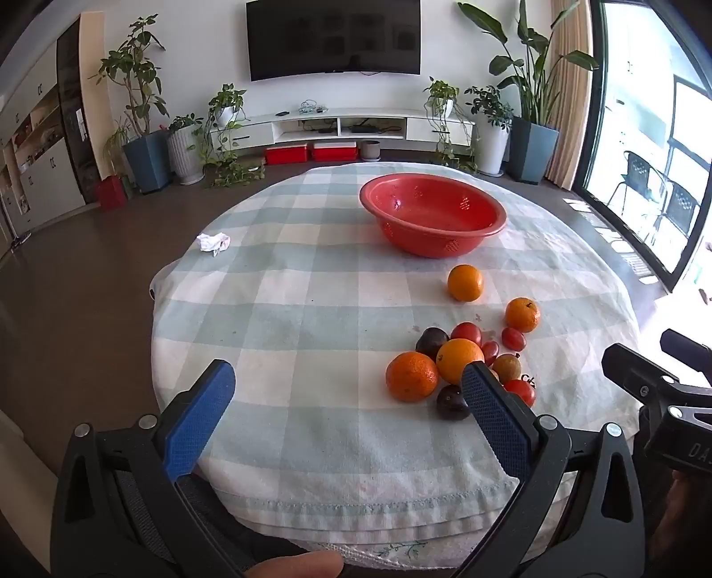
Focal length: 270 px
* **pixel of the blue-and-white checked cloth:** (312, 311)
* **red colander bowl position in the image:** (433, 214)
